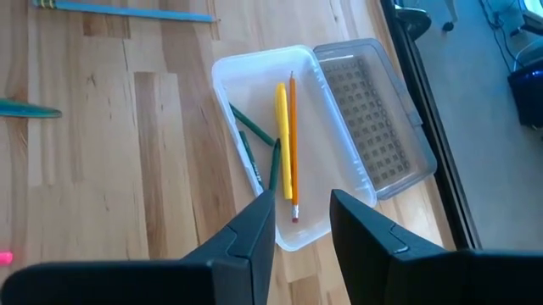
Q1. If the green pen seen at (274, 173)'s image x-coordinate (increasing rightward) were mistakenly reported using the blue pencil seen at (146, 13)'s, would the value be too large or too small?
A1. too small

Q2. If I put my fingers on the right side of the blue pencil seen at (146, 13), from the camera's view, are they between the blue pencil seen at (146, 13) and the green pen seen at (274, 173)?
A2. yes

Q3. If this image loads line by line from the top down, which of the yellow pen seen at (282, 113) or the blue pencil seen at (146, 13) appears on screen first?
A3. the blue pencil

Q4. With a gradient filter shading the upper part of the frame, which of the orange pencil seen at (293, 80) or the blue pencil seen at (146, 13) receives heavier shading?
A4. the blue pencil

